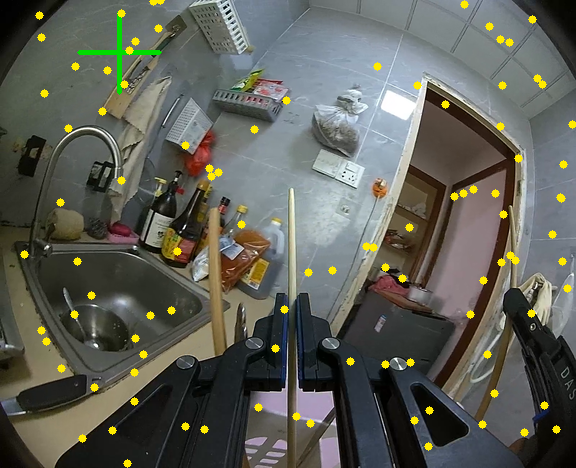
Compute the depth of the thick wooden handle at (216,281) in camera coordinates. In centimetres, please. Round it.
12
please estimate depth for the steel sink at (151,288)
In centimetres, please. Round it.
50
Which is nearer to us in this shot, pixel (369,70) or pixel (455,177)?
pixel (369,70)
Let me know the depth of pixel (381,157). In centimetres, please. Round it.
72
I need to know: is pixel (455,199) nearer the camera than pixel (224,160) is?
no
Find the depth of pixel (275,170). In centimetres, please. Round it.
76
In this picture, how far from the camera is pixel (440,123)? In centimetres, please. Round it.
134
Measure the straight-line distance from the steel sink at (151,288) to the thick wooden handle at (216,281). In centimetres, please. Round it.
51
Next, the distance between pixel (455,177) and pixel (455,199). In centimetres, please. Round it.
30
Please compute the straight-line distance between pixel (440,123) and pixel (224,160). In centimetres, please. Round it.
177
